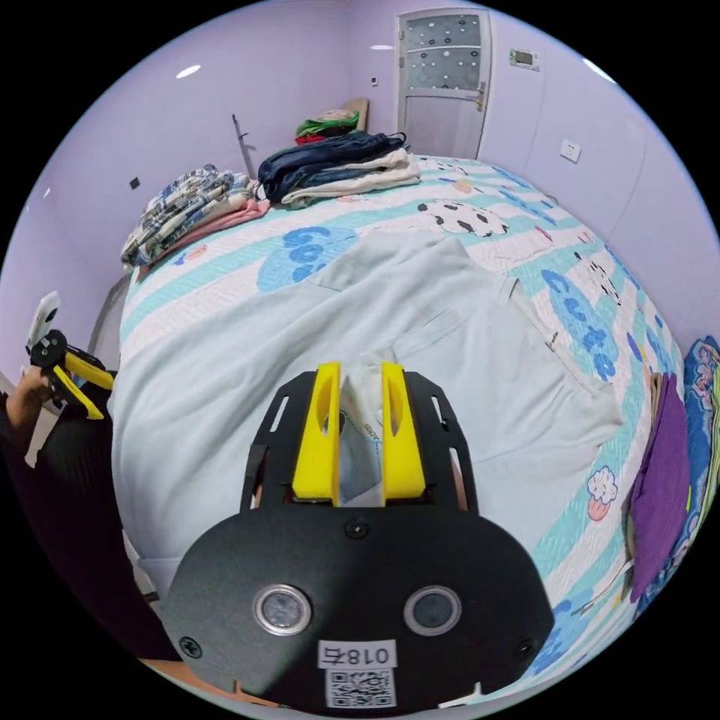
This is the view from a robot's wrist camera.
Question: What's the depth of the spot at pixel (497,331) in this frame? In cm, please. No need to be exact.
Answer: around 22 cm

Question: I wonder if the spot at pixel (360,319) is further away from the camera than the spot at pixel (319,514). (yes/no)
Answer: yes

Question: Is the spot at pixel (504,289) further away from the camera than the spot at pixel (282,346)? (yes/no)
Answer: yes

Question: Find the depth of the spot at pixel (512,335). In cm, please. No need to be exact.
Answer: around 22 cm

